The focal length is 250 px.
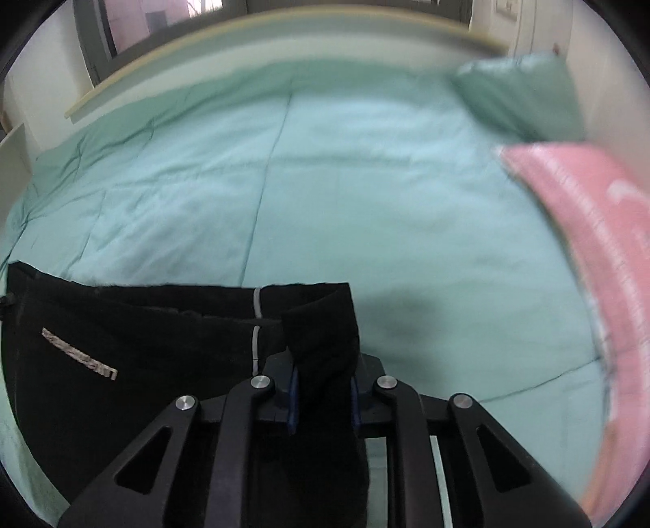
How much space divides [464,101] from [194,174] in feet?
1.75

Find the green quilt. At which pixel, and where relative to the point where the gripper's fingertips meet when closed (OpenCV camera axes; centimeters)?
(325,183), offset (0.1, -14.4, 16.6)

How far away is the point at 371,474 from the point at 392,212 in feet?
0.84

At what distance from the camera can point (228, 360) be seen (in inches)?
6.65

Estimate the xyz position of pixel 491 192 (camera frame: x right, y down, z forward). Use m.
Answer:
(0.237, -0.110, 0.280)

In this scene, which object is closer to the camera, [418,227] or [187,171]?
[418,227]

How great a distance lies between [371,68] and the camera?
39.0 centimetres

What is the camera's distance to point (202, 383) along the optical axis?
0.17 meters

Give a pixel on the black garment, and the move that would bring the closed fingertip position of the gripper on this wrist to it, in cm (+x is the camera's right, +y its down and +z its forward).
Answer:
(134,345), offset (-16.9, 3.1, 3.8)

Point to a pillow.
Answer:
(520,98)

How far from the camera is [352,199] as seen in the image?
11.00 inches

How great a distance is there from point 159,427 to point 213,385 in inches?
5.05

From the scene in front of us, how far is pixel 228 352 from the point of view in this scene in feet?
0.56

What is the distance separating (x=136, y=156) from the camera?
14.73 inches

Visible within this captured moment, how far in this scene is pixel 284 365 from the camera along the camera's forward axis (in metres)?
0.09

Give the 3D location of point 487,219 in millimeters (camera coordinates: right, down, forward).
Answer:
(204, -64, 258)

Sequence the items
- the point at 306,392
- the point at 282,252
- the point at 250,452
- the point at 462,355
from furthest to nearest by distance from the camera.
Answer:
1. the point at 282,252
2. the point at 462,355
3. the point at 306,392
4. the point at 250,452

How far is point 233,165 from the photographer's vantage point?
0.33 meters

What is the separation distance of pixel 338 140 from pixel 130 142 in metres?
0.51

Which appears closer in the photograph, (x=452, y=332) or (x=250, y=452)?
(x=250, y=452)
